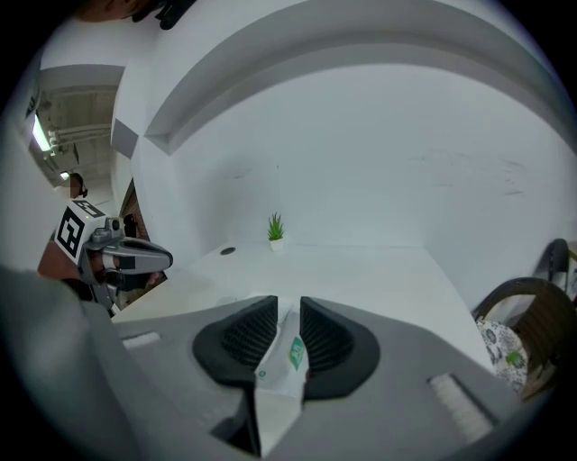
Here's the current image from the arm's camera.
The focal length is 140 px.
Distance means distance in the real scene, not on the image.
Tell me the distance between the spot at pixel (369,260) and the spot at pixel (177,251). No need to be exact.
I'd say 105 cm.
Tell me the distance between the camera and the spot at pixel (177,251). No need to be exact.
Somewhere near 75 cm.
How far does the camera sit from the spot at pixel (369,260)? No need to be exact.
I'd estimate 34 cm.
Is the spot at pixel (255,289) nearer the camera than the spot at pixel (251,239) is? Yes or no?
yes
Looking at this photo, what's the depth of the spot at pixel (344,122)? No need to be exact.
Maybe 31 cm.
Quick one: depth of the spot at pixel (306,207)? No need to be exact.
That's 44 cm.
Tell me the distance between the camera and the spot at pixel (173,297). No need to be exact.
It's about 29 cm away.
